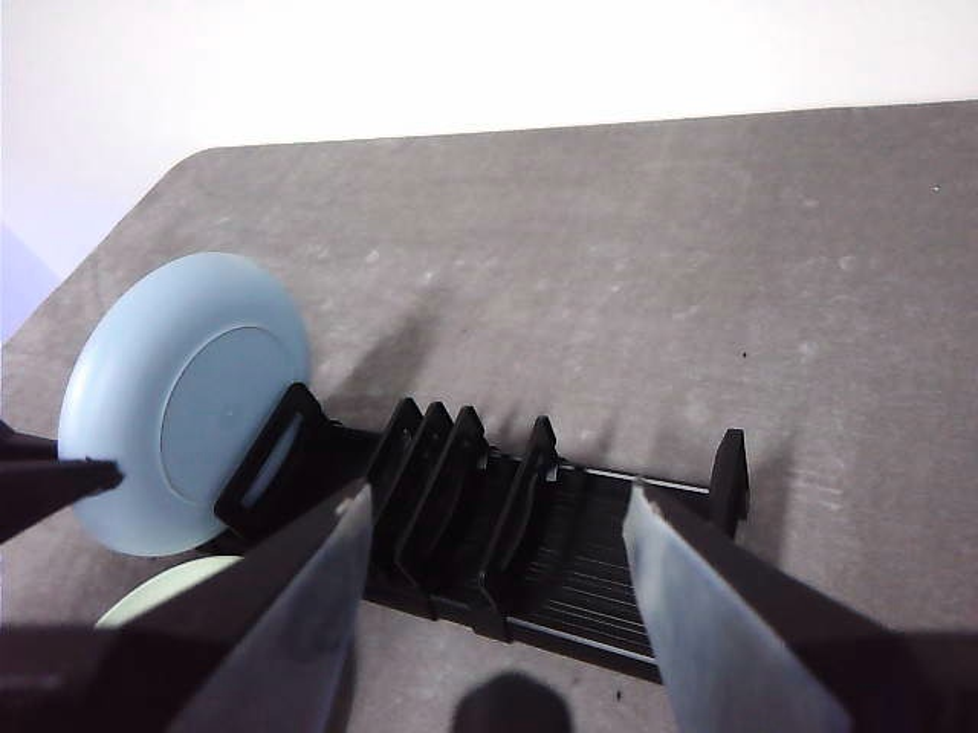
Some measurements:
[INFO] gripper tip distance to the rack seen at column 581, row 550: 31 centimeters
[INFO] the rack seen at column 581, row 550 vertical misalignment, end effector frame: down: 18 centimeters
